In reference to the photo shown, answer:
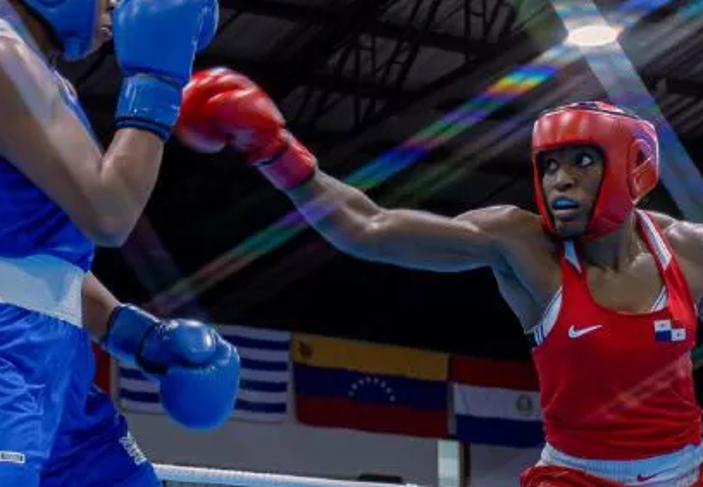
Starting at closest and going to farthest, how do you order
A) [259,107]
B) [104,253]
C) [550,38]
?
[259,107], [550,38], [104,253]

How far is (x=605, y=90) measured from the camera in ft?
43.0

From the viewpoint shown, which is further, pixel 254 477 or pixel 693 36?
pixel 693 36

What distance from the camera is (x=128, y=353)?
2.52 meters

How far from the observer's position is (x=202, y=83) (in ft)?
9.82

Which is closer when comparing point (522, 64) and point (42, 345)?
point (42, 345)

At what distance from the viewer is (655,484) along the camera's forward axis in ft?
10.4

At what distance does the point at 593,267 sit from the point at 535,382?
42.0 feet

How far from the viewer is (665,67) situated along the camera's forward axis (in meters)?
13.4

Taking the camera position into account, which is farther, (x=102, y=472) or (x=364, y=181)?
(x=364, y=181)

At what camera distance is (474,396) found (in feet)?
51.0

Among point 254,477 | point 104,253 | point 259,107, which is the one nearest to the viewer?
point 259,107

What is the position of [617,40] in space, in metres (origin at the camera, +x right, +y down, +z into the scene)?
(1.95, -1.49, 12.31)

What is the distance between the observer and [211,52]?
13.2 meters

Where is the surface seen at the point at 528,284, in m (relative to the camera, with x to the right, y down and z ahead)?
(0.34, 0.08, 3.24)

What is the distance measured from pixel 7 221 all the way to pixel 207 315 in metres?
12.6

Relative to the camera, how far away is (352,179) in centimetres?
1456

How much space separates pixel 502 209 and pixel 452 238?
0.14 metres

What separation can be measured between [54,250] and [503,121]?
461 inches

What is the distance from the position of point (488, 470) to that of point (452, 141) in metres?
3.40

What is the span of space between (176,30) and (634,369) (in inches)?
52.1

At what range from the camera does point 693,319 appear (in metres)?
3.31

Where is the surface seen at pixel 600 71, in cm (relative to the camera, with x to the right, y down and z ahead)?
(188, -130, 1269)
